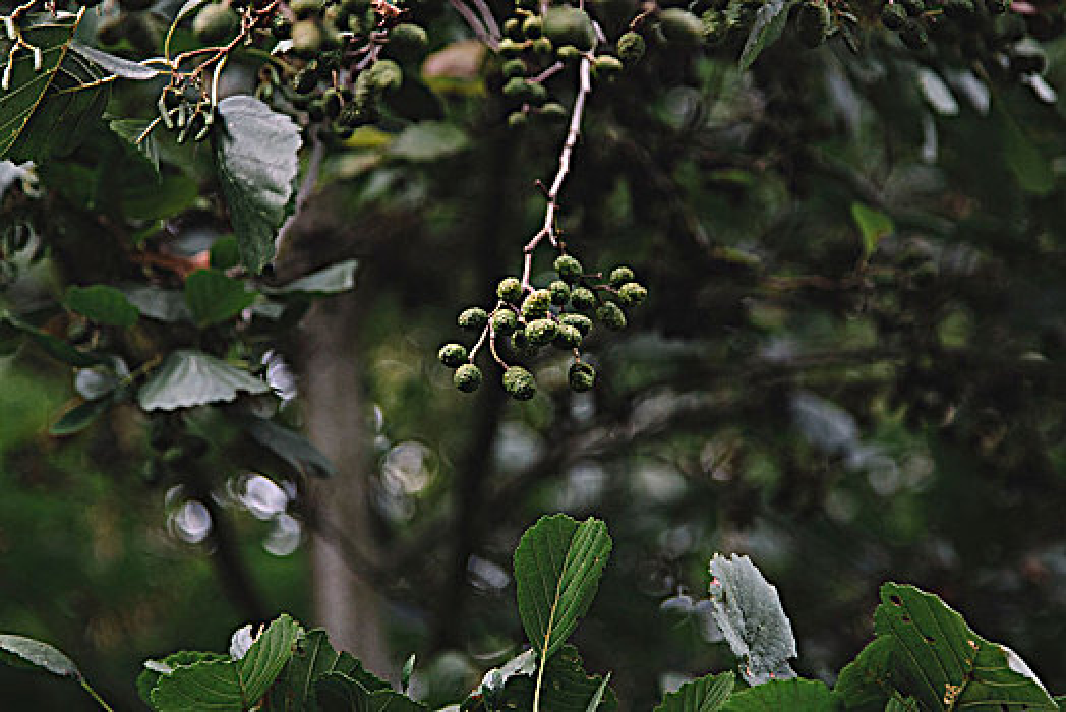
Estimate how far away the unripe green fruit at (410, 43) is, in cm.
224.9
